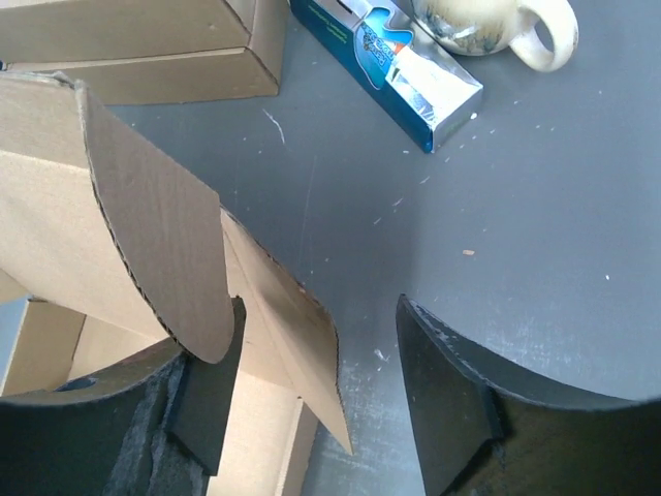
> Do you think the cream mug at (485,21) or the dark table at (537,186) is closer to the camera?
cream mug
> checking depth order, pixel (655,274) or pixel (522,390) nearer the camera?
pixel (522,390)
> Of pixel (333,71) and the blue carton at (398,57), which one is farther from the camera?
pixel (333,71)
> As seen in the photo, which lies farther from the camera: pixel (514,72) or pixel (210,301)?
pixel (514,72)
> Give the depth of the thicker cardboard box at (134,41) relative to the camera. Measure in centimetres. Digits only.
31.5
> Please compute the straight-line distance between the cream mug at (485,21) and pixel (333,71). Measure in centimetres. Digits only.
13.7
